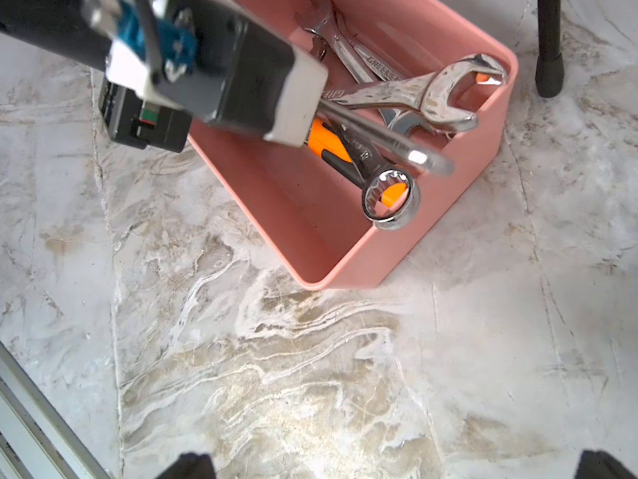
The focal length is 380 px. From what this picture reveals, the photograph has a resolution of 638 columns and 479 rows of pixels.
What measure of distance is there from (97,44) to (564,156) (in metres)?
0.26

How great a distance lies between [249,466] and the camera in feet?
0.94

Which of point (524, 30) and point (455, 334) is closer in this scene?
point (455, 334)

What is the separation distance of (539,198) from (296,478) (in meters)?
0.24

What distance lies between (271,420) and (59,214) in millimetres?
309

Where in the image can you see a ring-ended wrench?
[389, 198]

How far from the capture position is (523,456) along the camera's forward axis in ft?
0.67

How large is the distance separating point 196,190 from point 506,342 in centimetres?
28.7

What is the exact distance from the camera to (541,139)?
242 mm

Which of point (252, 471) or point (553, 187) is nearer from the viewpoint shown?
point (553, 187)

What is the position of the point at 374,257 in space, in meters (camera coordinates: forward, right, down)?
(0.224, 0.034, 0.010)

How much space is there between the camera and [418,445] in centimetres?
23.4

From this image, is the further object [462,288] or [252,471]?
[252,471]

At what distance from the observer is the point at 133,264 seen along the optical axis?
38.6 centimetres

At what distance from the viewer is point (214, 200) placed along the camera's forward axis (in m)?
0.36

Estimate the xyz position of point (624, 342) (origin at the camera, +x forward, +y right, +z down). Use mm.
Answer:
(192, 179, 56)

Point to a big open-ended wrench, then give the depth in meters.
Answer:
(444, 95), 0.190 meters

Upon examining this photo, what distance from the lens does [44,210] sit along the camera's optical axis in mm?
462

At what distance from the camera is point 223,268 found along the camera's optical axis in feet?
1.11
